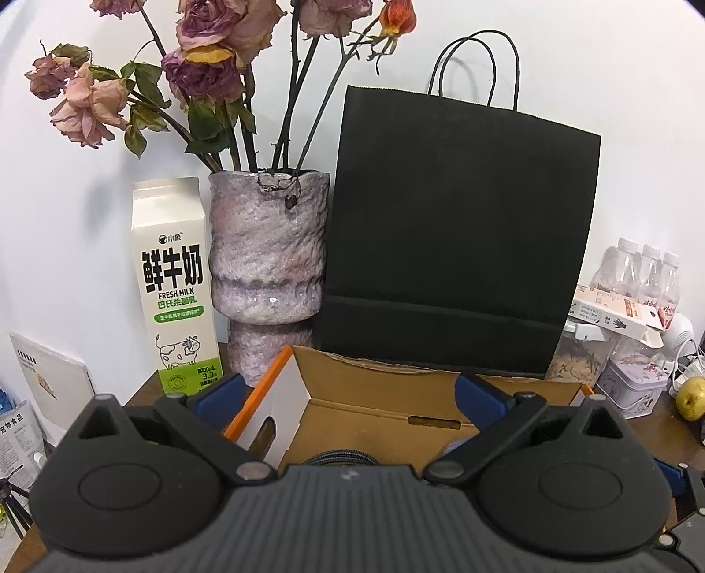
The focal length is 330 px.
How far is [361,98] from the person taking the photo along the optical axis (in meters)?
0.26

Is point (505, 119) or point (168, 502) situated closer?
point (168, 502)

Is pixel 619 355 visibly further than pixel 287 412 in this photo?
Yes

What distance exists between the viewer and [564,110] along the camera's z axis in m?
0.32

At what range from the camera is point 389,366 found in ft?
1.04

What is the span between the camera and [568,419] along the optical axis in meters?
0.08

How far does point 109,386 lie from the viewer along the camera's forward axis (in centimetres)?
56.5

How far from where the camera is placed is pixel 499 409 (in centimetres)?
9.4

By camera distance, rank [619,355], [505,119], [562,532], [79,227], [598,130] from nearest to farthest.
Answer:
[562,532], [505,119], [598,130], [619,355], [79,227]

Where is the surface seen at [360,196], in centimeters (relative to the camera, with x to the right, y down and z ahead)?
(0.9, -8.7, 28.6)

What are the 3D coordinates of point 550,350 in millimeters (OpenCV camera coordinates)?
(215, 61, 305)

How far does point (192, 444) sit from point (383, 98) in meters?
0.29

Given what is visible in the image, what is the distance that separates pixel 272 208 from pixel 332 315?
0.12 m

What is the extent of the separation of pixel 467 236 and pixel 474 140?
8.9cm

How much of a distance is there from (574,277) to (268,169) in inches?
12.10

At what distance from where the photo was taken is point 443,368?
12.74 inches

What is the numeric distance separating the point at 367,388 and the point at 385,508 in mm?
287

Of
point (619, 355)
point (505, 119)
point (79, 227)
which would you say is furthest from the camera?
point (79, 227)

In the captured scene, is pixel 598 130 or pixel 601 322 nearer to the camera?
pixel 601 322

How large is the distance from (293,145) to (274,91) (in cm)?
8.0

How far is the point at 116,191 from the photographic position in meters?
0.41

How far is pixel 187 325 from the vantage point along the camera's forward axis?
0.30 metres

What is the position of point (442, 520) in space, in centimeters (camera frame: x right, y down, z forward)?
(1.6, 3.8, 4.5)
